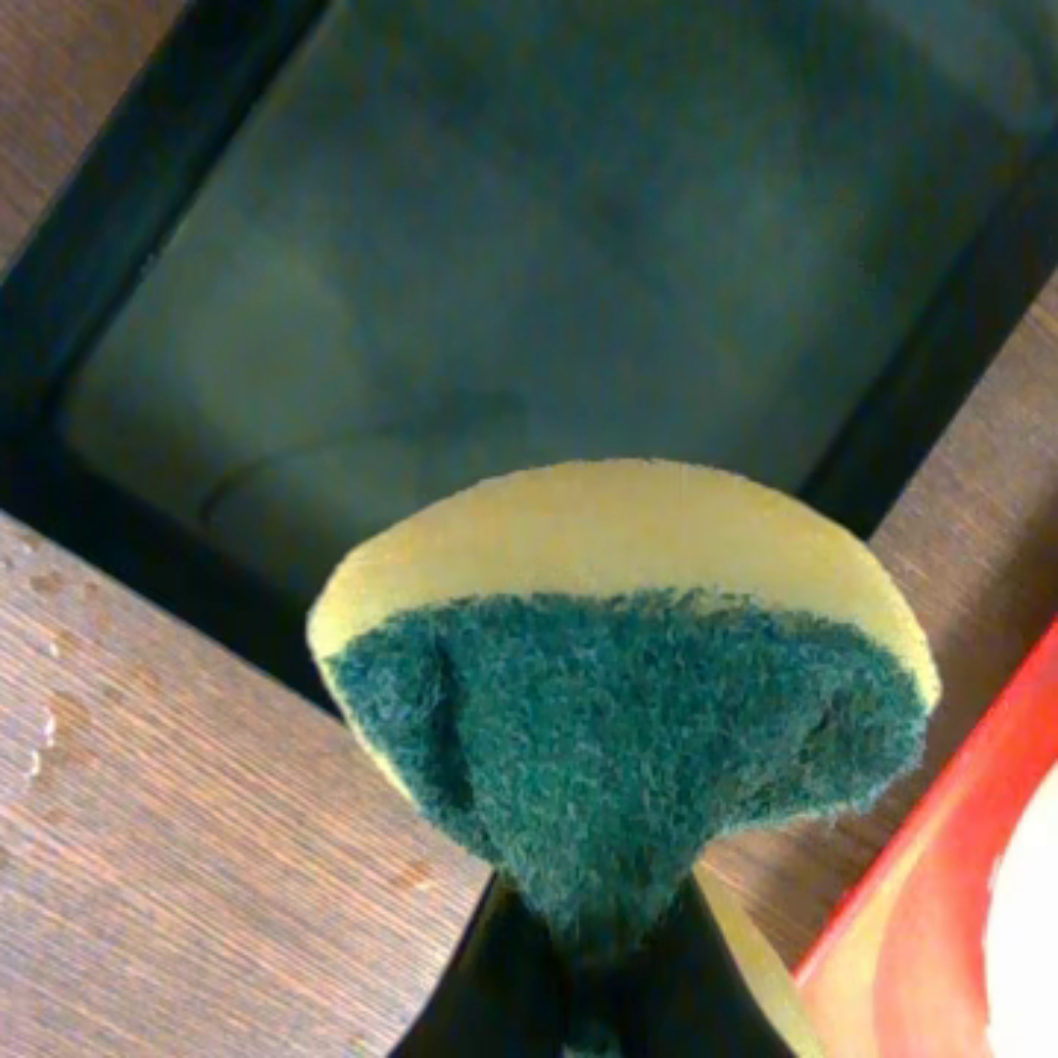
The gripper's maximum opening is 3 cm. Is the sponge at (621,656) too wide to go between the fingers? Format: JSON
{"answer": true}
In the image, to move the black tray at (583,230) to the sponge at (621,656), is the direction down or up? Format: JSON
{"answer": "down"}
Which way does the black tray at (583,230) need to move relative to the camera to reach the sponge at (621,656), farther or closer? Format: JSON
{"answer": "closer"}
